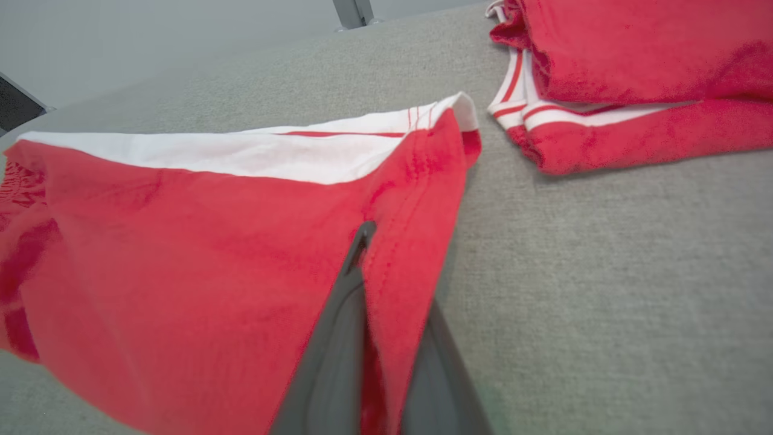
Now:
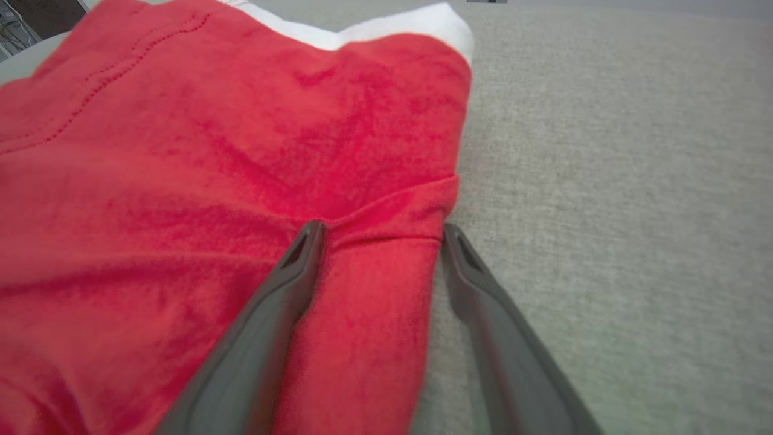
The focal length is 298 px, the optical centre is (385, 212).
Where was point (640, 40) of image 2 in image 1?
[373, 52]
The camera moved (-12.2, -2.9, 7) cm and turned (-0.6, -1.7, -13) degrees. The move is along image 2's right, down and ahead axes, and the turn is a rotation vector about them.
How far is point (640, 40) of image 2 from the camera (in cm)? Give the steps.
Same point in image 1: (373, 52)
Lens distortion: too large to triangulate
Depth ≈ 16.8 cm
